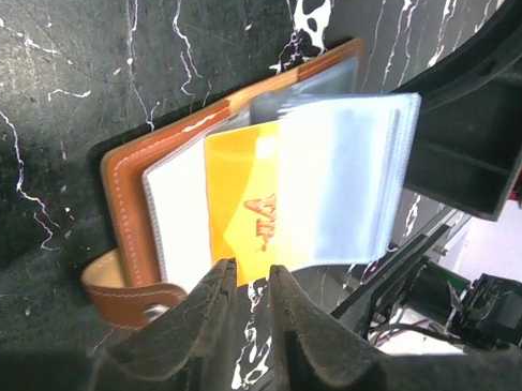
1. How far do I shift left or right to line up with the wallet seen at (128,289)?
Left: 43 mm.
